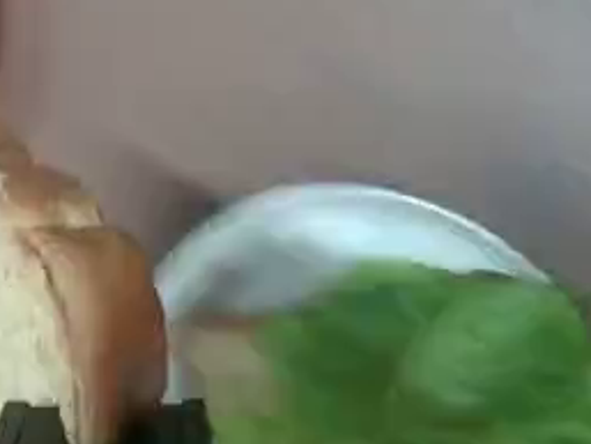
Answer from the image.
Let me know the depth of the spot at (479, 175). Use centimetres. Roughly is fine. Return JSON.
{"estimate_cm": 33}
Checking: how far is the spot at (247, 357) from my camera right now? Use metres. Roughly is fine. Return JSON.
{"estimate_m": 0.34}
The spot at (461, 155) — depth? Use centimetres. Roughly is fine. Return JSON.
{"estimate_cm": 33}
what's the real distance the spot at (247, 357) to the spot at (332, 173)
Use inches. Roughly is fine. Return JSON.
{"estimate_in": 3}
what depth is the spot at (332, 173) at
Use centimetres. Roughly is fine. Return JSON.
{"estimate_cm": 35}
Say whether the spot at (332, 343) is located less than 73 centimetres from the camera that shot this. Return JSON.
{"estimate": true}
